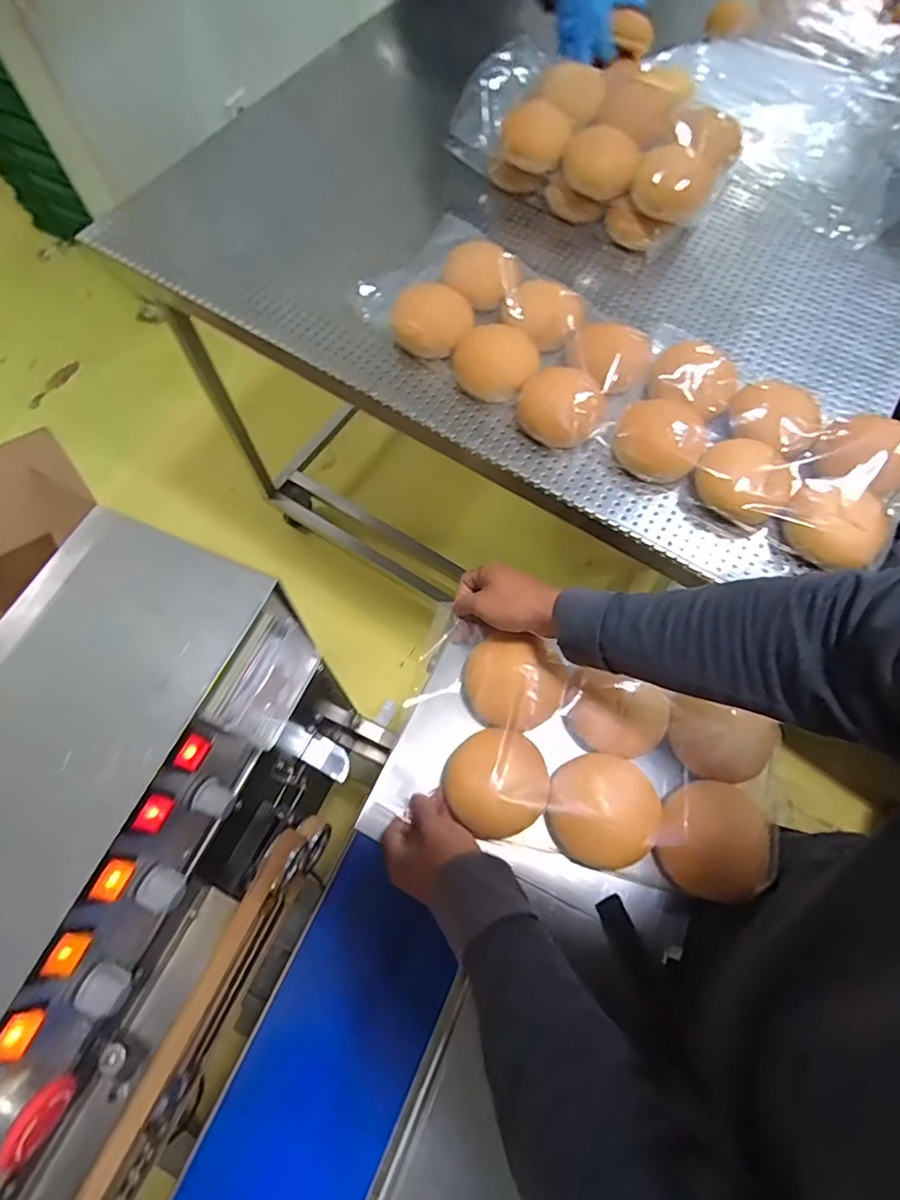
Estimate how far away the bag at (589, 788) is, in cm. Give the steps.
Endpoints: (439, 771), (775, 862)
Real span ≈ 34.1 cm
Apparent span = √((775 − 439)² + (862 − 771)²) = 348 px
Focal length ≈ 560 px
Distance = focal length × real span ÷ apparent span = 560 × 34.1 ÷ 348 = 54.9 cm
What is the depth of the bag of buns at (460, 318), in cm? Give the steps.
Endpoints: (361, 284), (591, 436)
Real span ≈ 34.0 cm
Apparent span = √((591 − 361)² + (436 − 284)²) = 276 px
Distance = focal length × real span ÷ apparent span = 560 × 34.0 ÷ 276 = 69.0 cm
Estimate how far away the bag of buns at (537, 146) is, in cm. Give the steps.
Endpoints: (475, 73), (719, 191)
Real span ≈ 39.1 cm
Apparent span = √((719 − 475)² + (191 − 73)²) = 271 px
Distance = focal length × real span ÷ apparent span = 560 × 39.1 ÷ 271 = 80.8 cm
